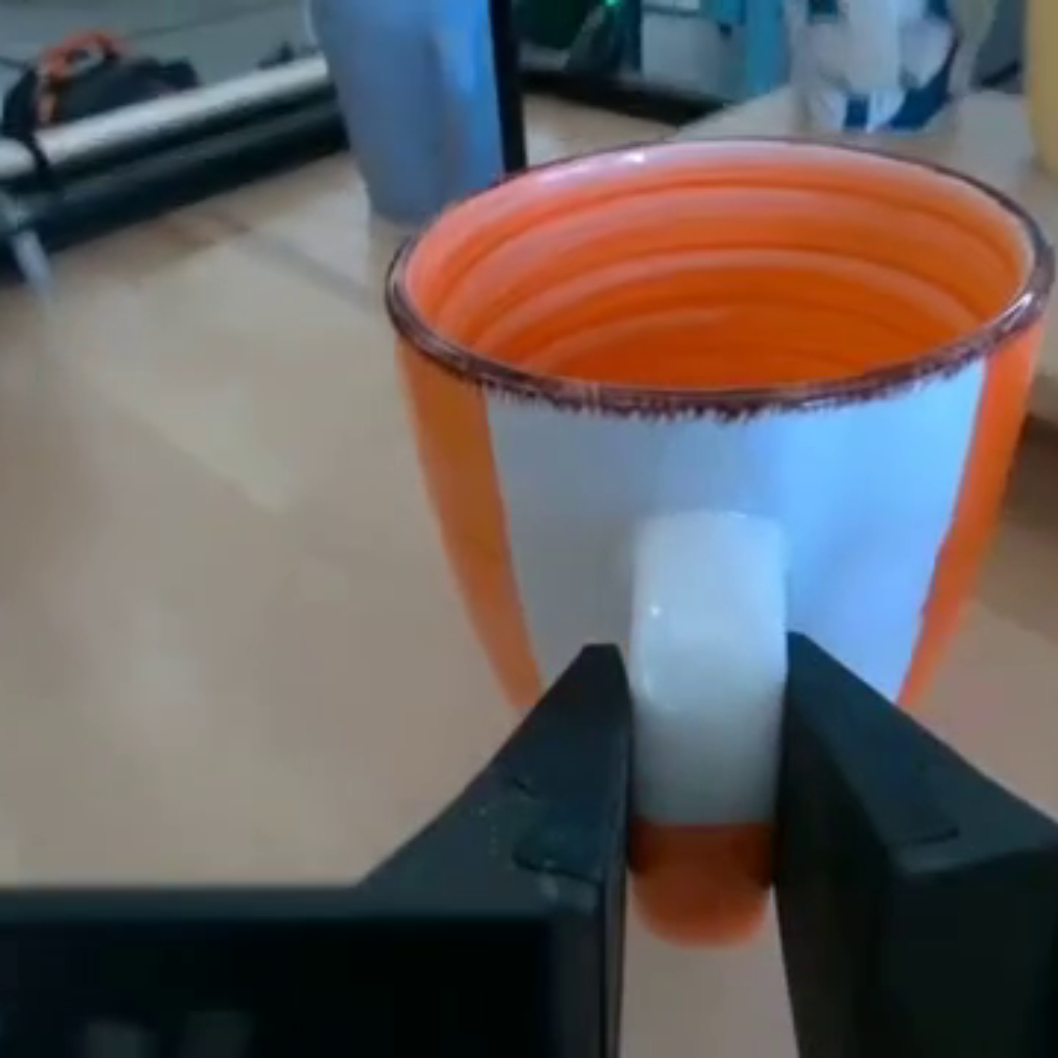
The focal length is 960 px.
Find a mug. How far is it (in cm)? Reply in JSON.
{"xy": [715, 321], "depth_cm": 16.6}
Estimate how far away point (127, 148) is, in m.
0.483
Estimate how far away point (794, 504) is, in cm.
10.9
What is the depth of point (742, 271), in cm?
16.2
